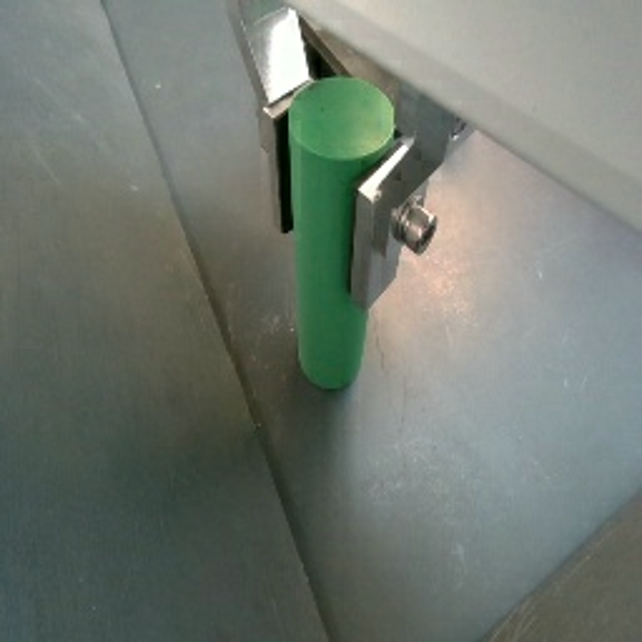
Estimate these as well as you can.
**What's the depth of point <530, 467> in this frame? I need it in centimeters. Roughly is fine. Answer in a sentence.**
Relative to the camera, point <530, 467> sits at a depth of 17 cm.

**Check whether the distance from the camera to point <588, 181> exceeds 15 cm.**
no

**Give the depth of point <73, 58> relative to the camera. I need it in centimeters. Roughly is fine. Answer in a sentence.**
From where the picture was taken, point <73, 58> is about 25 cm away.

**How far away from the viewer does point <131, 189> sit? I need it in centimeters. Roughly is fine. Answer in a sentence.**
In this image, the depth of point <131, 189> is roughly 21 cm.

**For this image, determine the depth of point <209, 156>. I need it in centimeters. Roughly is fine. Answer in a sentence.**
In this image, the depth of point <209, 156> is roughly 27 cm.

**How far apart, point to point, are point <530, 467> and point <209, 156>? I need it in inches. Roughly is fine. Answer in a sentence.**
The distance of point <530, 467> from point <209, 156> is about 9 in.

